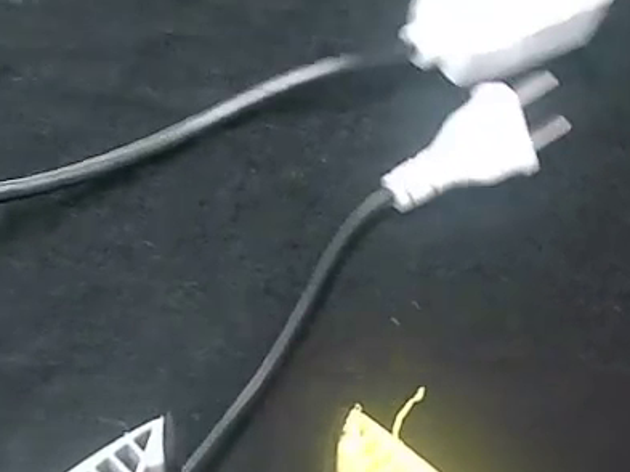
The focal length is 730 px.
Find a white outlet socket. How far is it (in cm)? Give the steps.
Pixel: (504, 10)
Endpoints: (406, 24), (600, 24)
Size in the image = 600 - 406 = 194 px
True size ≈ 5.6 cm
Depth = focal length × true size / size in the image = 730 × 5.6 / 194 = 21.1 cm
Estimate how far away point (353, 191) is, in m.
0.193
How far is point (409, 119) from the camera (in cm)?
20.3
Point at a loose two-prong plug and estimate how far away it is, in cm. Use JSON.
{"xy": [475, 142], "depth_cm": 18.7}
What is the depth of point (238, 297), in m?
0.180
